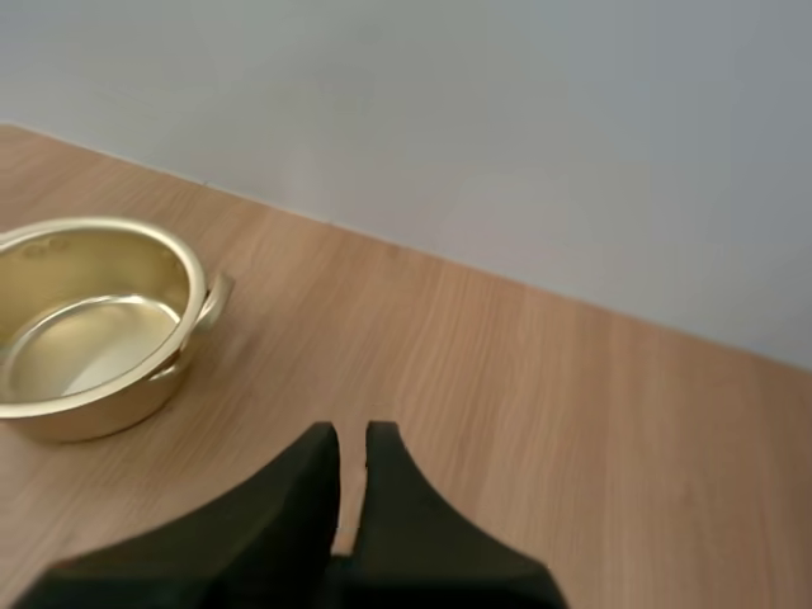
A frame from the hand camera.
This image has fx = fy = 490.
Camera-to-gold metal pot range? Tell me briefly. Estimated at 0.367 m.
